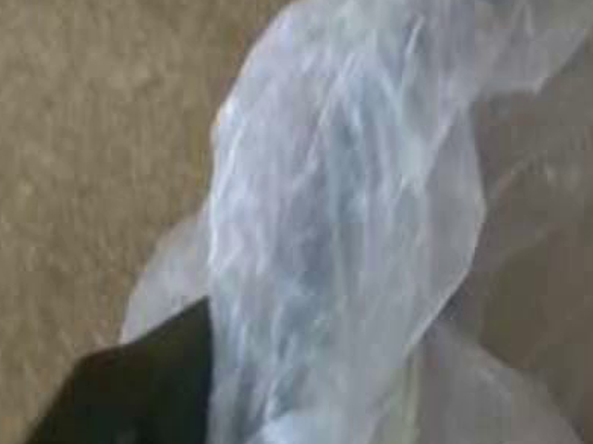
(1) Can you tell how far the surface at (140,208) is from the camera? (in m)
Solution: approximately 0.452 meters
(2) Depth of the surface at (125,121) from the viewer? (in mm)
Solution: approximately 477 millimeters
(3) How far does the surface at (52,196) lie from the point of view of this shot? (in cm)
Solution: approximately 45.1 centimeters
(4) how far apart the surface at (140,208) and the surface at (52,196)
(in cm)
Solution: approximately 4.7 centimeters
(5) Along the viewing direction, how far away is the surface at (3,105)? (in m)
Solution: approximately 0.475 meters
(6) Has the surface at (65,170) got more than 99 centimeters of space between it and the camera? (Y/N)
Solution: N
